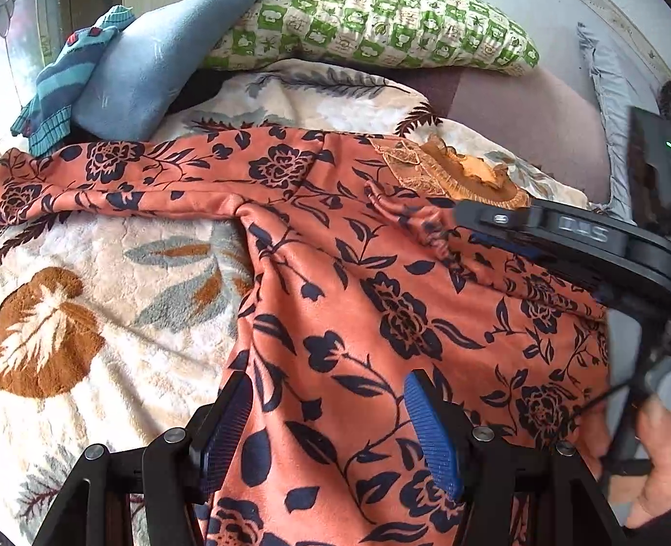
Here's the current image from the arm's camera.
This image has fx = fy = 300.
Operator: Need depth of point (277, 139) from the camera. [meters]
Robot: 0.284
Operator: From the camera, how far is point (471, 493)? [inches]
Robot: 2.1
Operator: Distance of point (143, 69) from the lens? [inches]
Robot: 9.0
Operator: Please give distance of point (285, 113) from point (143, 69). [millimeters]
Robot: 179
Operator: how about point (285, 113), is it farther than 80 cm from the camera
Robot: Nope
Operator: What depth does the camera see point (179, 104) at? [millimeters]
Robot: 299
